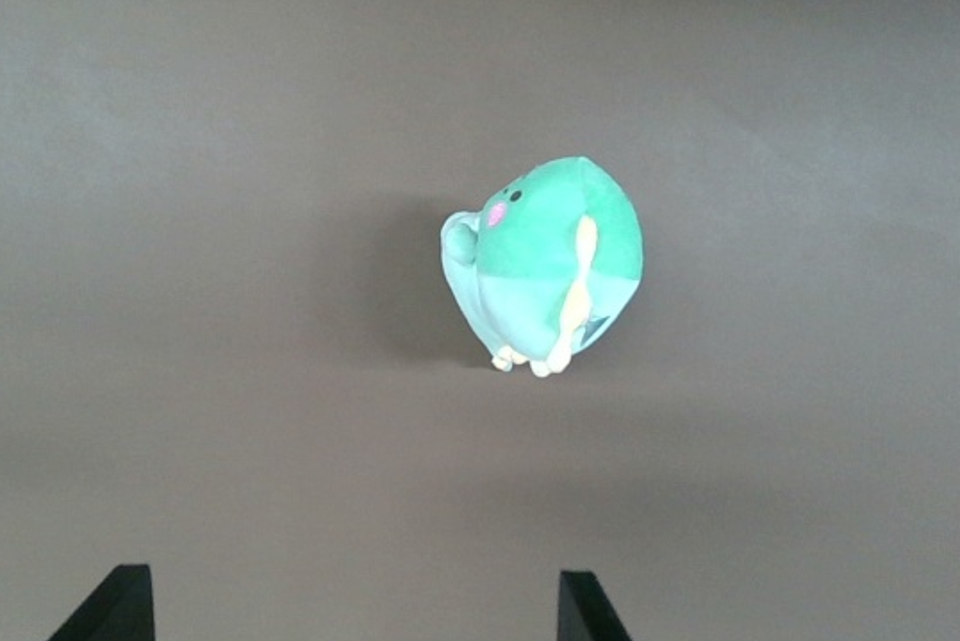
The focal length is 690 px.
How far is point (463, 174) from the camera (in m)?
0.571
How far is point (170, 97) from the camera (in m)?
0.548
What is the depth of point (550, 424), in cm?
60.2
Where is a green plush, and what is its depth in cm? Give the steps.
Pixel: (543, 265)
Edge pixels: (506, 186), (593, 340)
Size in the image = √((593 − 506)² + (340 − 186)²) = 177 px
Real size ≈ 10.9 cm
Distance = focal length × real size ÷ size in the image = 690 × 10.9 ÷ 177 = 42.5 cm
